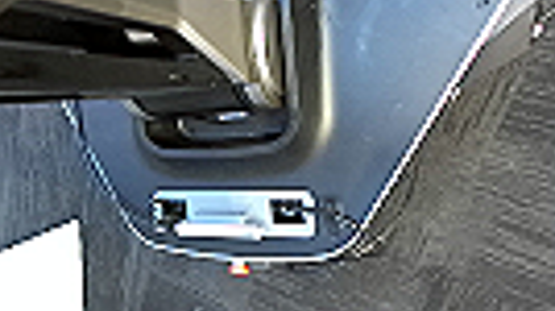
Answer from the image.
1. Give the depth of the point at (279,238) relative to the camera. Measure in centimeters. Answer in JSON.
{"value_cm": 42.6}
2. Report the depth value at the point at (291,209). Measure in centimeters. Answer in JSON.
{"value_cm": 42.2}
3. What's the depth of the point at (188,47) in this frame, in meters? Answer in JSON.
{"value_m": 0.288}
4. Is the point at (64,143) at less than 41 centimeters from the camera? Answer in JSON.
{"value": false}
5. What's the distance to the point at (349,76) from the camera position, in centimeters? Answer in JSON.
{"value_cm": 38.8}
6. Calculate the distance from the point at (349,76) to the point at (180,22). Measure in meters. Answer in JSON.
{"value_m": 0.193}
